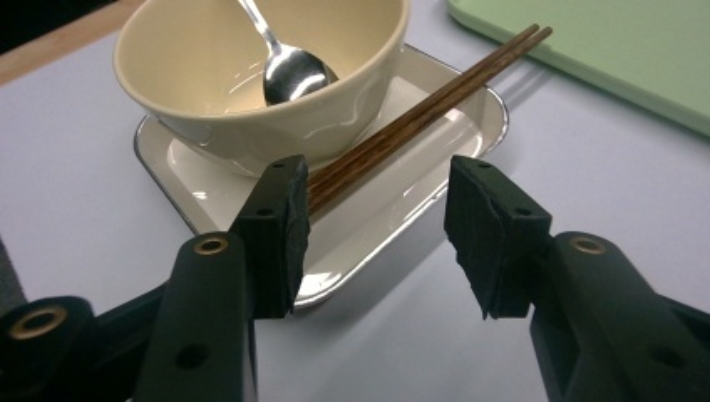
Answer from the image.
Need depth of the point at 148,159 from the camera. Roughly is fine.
19 cm
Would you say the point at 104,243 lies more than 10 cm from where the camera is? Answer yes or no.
Yes
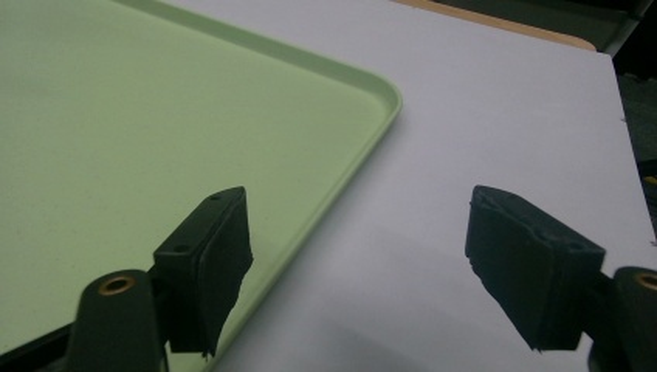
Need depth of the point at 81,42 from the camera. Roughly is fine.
26 cm
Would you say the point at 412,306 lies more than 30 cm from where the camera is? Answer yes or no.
No
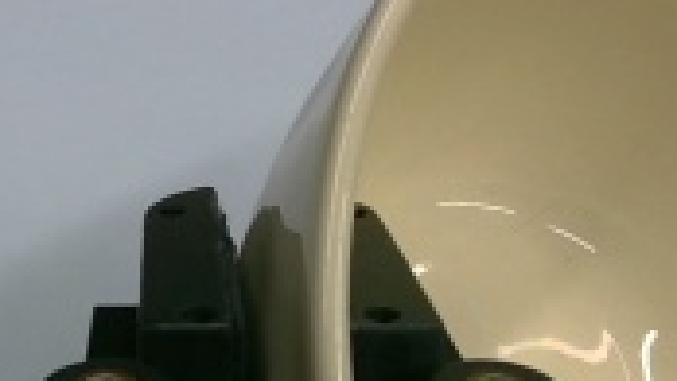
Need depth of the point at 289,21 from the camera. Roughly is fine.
32 cm
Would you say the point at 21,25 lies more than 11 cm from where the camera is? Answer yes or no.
Yes
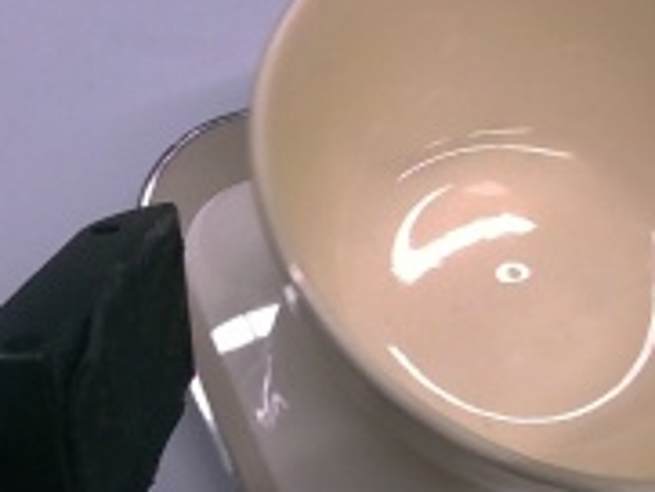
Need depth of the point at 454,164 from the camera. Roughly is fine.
19 cm
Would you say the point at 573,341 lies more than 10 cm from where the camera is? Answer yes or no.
Yes
